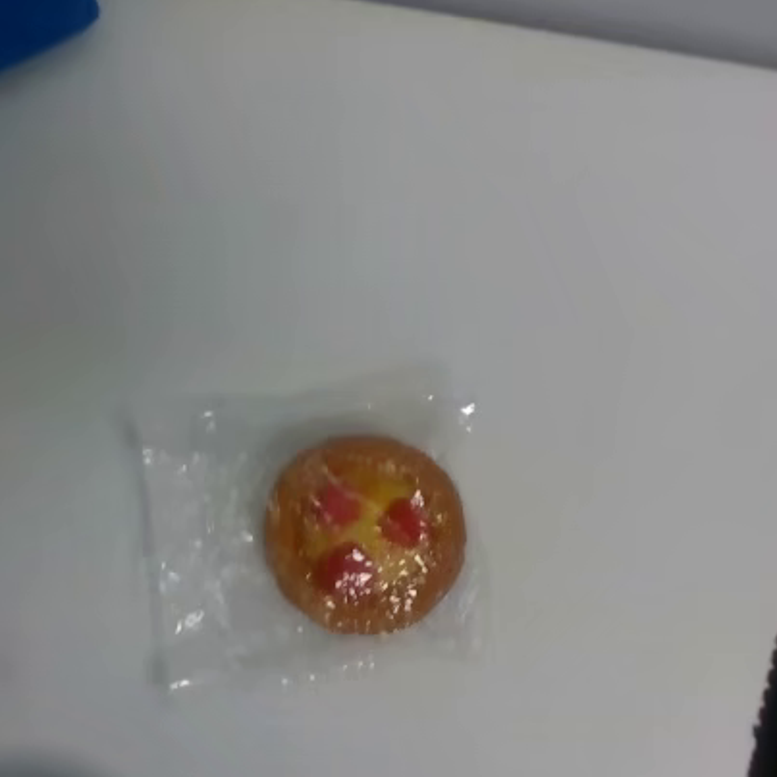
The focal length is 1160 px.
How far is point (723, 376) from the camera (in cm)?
45.1
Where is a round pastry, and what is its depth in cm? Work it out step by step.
Pixel: (367, 533)
Edges: (265, 535), (465, 535)
Size in the image = 465 - 265 = 200 px
Physical size ≈ 7.2 cm
Distance = focal length × physical size / size in the image = 1160 × 7.2 / 200 = 41.8 cm
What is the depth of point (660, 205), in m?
0.468
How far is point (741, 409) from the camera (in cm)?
44.8
